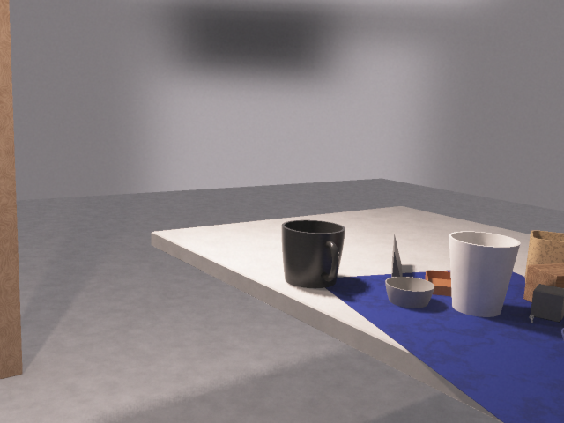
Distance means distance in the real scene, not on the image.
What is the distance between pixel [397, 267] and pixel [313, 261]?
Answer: 13 centimeters
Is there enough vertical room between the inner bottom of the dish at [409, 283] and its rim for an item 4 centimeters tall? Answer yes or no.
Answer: no
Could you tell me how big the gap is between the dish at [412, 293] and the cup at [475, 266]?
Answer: 2 centimeters
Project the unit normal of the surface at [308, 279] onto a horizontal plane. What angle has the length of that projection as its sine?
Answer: 81 degrees
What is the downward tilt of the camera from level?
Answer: 11 degrees
